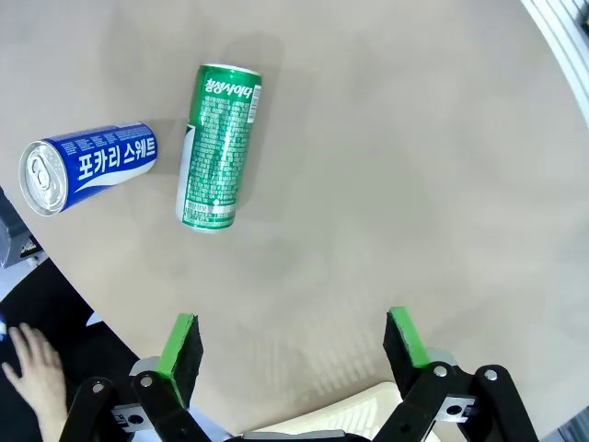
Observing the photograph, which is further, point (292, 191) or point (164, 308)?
point (164, 308)

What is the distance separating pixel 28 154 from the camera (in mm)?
172

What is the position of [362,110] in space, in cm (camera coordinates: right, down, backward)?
(5.7, -9.6, -26.4)

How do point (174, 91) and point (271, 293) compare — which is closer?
point (174, 91)

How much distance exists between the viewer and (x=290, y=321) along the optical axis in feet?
1.116

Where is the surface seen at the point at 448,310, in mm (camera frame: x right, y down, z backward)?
(163, 89, -319)

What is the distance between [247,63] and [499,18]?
0.235 metres

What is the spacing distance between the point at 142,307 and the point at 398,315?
32.4 cm

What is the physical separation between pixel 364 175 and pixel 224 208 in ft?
0.402

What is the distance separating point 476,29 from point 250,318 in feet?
1.183

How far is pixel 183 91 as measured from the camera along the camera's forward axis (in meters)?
0.272

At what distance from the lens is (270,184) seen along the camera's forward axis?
0.293 metres

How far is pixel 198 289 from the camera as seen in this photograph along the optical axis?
0.338 metres

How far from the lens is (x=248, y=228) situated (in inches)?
12.18

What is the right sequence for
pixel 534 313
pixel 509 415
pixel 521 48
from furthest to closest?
pixel 534 313
pixel 521 48
pixel 509 415

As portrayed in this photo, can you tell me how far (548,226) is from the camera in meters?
0.276

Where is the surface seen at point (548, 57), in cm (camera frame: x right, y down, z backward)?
(24.5, -16.2, -22.2)

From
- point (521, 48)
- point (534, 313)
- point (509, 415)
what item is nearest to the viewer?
point (509, 415)

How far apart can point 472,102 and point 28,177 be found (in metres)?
0.357

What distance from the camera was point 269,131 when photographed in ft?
0.911

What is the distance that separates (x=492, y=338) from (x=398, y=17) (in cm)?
35.1

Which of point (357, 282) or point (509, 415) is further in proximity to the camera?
point (357, 282)

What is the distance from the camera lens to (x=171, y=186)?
30.3cm
